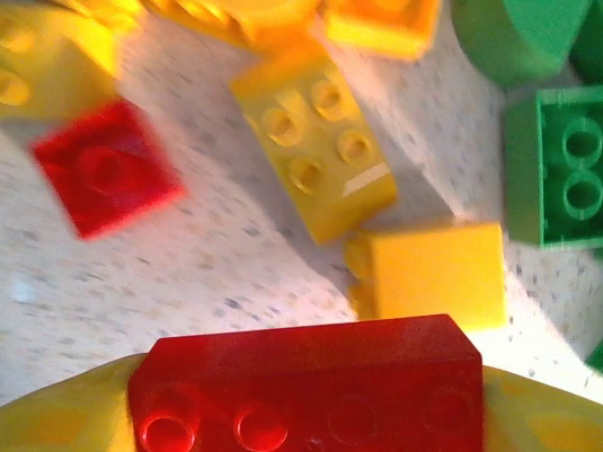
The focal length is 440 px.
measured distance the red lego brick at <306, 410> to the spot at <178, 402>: 0.02 m.
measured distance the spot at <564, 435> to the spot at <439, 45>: 0.13 m.
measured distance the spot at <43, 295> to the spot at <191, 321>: 0.05 m.
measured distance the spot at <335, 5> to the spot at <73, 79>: 0.08 m.
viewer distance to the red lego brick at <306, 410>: 0.07 m.
